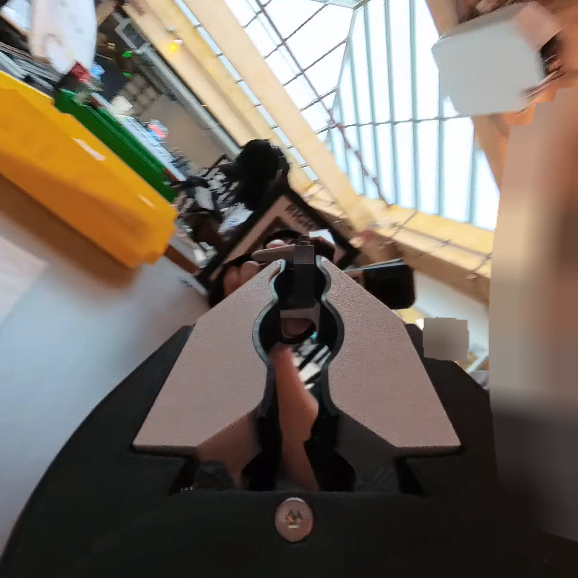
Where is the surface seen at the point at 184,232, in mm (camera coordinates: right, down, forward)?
(-365, -201, 1184)

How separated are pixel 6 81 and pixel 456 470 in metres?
0.647

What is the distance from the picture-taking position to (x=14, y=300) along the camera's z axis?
0.283m

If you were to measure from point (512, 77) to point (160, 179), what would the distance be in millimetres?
2133

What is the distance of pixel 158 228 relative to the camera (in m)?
0.521

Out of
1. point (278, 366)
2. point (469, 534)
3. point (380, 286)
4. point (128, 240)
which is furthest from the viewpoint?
point (128, 240)

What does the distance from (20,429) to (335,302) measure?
0.211 metres

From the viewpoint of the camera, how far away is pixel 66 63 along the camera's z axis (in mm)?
1173

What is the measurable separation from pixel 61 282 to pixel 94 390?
0.505ft

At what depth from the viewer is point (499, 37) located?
5.679 feet

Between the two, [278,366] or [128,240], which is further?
[128,240]

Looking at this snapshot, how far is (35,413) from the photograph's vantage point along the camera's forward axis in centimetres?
21.5

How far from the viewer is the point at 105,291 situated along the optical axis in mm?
423

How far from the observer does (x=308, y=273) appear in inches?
5.21

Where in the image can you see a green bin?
[112, 133]

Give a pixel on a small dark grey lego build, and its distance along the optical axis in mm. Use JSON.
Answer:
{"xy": [304, 254], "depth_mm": 138}

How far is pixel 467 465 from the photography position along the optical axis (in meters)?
0.059

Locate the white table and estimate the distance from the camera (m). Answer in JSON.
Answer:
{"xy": [19, 387], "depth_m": 0.221}

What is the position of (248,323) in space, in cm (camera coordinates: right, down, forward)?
(-1.1, 1.0, 9.6)

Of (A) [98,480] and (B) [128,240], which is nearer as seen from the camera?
(A) [98,480]
